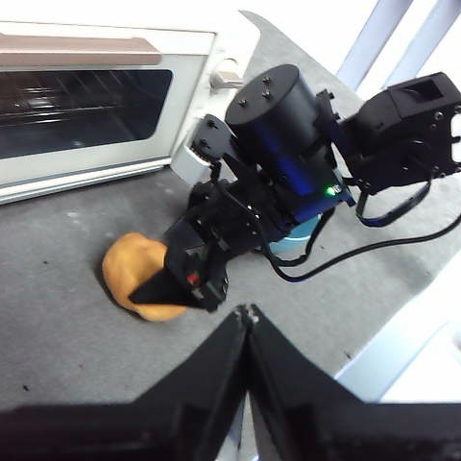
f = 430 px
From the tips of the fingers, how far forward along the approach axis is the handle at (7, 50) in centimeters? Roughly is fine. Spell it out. twenty-one centimetres
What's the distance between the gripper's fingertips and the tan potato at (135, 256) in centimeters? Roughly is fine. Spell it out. twenty-nine centimetres
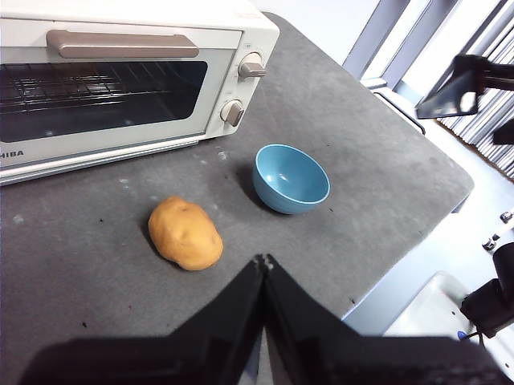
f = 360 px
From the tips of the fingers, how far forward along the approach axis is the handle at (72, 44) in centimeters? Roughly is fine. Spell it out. twenty-one centimetres
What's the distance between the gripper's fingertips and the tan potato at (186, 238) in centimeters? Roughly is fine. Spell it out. twenty-eight centimetres
